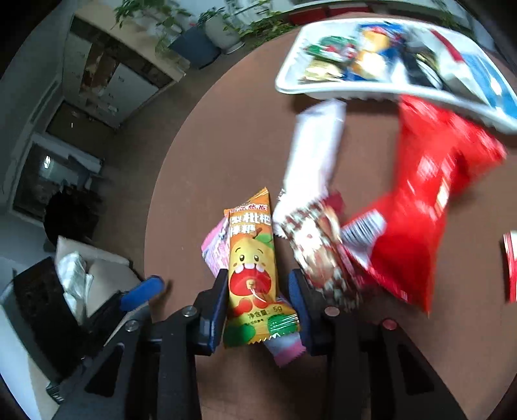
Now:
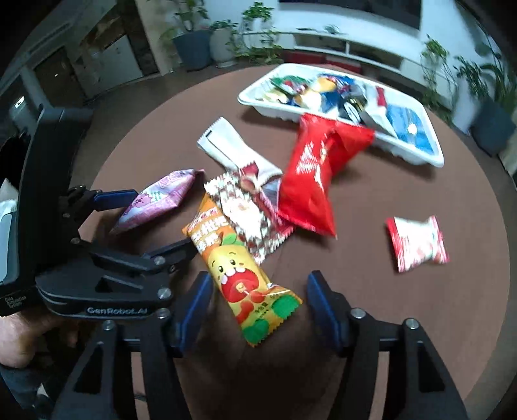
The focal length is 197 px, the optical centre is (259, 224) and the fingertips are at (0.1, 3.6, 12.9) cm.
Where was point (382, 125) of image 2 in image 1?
[473, 92]
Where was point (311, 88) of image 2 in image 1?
[363, 48]
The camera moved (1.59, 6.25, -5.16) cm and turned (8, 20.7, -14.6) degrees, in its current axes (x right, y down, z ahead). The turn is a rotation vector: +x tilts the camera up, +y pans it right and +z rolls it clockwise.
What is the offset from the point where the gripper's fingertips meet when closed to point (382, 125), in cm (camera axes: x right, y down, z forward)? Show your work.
In image 1: (473, 92)
Lens distortion: noticeable, but triangulation still works here
With the camera's turn undone = (473, 92) rotated by (-8, -20.7, 14.6) degrees = (366, 188)
Shift in y = 188 − 125 = 63 px
Pixels from centre = 188 − 224 = -36 px
Depth = (focal length × move down − pixels from centre × move ahead) / shift = (197 × 6.25 − (-36) × (-5.16)) / 63 = (1231.25 − 185.76) / 63 = 1045.49 / 63 = 16.6 cm
Right of the camera ≈ 13.5 cm
Down from the camera ≈ -10.8 cm
From the fingertips = (right, down, depth) − fingertips = (13.5, -10.8, 16.6) − (0.1, 3.6, 12.9) = (13.4, -14.4, 3.7) cm
Is that point where the fingertips would close? no
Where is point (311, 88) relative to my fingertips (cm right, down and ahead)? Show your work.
In image 1: (363, 48)
Lens distortion: too large to triangulate
Depth by eye ≈ 21.5 cm
Right of the camera ≈ 7.2 cm
Down from the camera ≈ -18.5 cm
From the fingertips = (right, down, depth) − fingertips = (7.2, -18.5, 21.5) − (0.1, 3.6, 12.9) = (7.1, -22.1, 8.6) cm
Is that point where the fingertips would close? no
